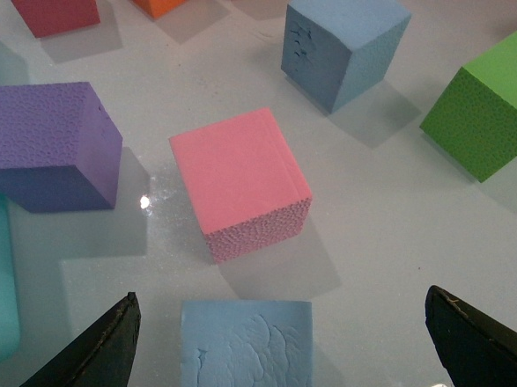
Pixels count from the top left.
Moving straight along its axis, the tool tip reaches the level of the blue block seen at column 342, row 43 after 16.7 cm.
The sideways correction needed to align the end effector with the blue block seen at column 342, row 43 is 5.5 cm right.
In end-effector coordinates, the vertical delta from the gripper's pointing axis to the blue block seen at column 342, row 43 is 5.4 cm up.
